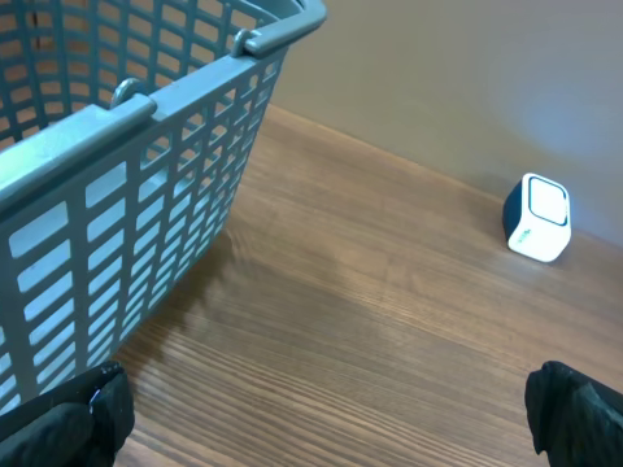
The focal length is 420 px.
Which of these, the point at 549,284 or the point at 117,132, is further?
the point at 549,284

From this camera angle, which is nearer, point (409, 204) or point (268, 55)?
point (268, 55)

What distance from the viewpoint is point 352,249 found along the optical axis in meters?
0.560

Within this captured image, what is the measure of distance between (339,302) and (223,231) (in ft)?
0.538

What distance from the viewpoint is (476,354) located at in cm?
49.1

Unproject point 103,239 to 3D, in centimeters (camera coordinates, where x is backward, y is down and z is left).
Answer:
(-22.4, 0.3, 10.8)

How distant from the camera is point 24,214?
0.515ft

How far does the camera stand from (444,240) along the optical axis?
0.632m

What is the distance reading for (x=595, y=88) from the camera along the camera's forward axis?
62.8 centimetres

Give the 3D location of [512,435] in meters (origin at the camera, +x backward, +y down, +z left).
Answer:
(-0.426, 0.212, -0.210)

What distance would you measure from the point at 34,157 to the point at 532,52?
691 millimetres

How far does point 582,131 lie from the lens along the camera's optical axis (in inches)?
26.45

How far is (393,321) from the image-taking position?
493mm

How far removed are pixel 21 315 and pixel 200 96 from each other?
132 mm

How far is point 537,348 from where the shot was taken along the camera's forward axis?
1.726 ft

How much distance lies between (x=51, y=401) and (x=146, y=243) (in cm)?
21.6

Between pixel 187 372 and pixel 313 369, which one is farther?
pixel 313 369

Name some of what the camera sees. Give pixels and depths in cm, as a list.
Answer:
- scanner (539, 219): 63.7 cm
